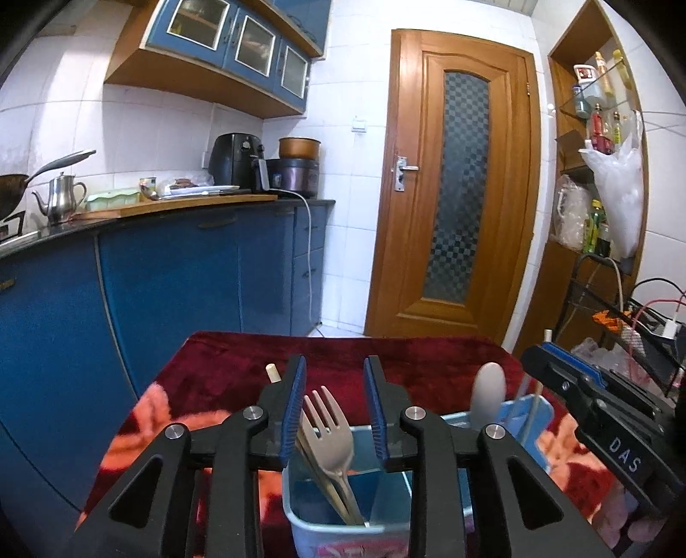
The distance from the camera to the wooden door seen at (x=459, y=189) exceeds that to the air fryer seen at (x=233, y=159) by 245 mm.
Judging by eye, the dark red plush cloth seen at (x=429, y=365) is 375 mm from the camera.
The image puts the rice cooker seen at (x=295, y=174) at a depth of 1203 mm.
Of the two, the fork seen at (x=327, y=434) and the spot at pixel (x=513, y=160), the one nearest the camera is the fork seen at (x=327, y=434).
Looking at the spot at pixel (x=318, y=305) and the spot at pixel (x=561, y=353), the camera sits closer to the spot at pixel (x=561, y=353).
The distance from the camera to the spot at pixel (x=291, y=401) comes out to 88 mm.
